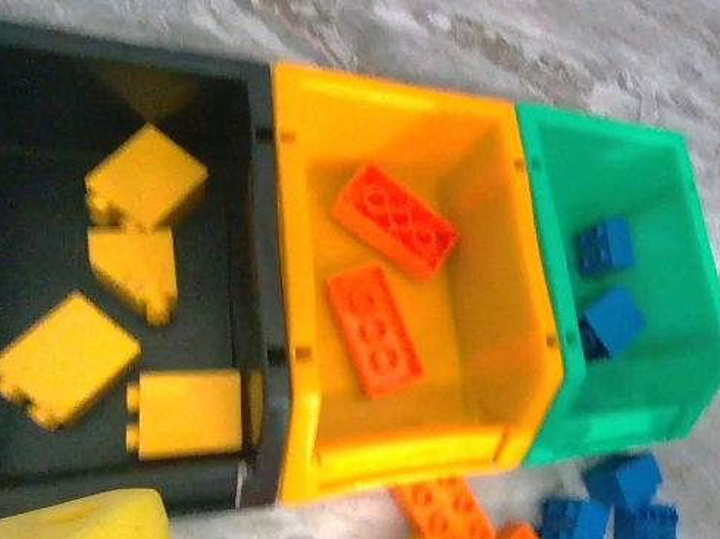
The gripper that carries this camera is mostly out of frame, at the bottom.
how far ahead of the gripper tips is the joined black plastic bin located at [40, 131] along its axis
185 mm
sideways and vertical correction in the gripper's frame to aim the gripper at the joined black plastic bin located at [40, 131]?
179 mm left, 34 mm up
